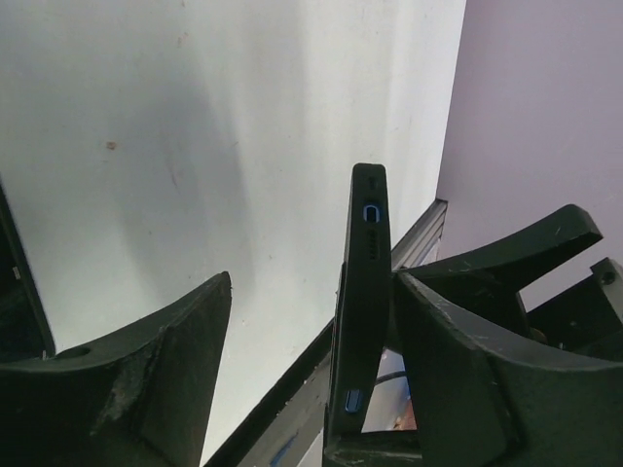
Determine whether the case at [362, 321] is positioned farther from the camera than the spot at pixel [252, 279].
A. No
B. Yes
A

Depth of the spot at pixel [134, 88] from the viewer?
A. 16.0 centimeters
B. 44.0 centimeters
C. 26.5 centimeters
A

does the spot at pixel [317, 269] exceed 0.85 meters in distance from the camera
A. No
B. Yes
A

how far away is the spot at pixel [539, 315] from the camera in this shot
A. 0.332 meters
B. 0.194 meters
B

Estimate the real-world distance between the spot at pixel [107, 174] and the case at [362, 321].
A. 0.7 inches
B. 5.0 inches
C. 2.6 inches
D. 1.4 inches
B

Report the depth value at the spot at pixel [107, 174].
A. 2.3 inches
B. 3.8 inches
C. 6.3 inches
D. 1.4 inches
C

